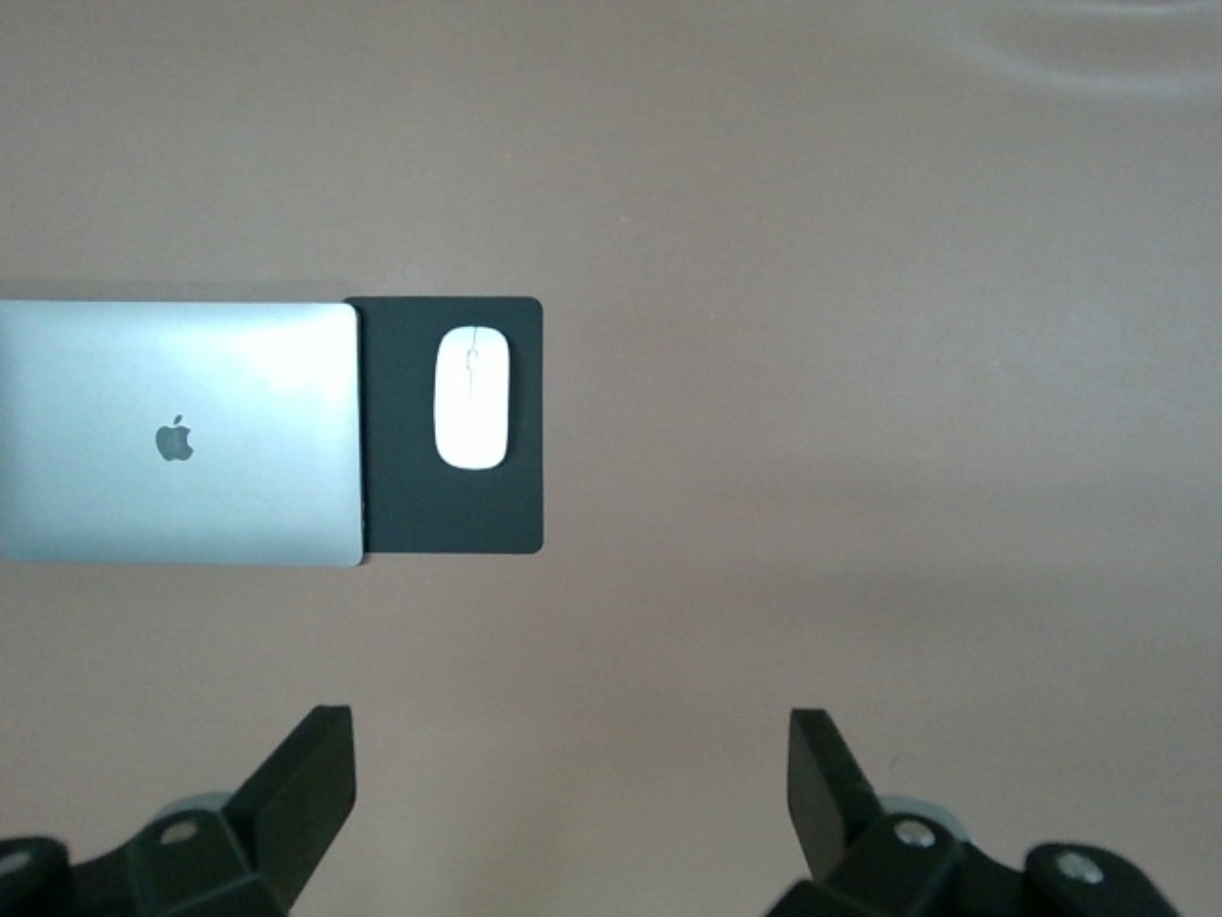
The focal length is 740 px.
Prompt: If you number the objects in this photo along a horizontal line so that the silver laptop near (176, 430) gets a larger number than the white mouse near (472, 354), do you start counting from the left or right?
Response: right

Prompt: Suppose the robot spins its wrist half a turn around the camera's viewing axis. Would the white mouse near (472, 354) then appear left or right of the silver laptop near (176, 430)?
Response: left

